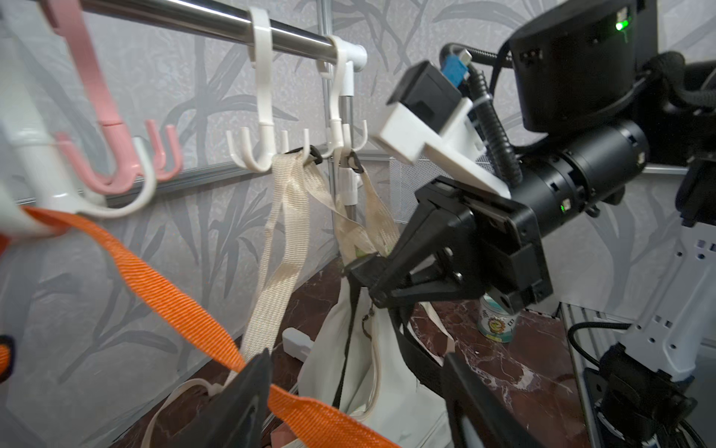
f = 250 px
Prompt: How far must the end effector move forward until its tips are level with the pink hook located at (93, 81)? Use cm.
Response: Roughly 9.5 cm.

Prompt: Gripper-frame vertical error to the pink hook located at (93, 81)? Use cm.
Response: Up: 9.1 cm.

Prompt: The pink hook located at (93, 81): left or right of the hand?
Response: Left.

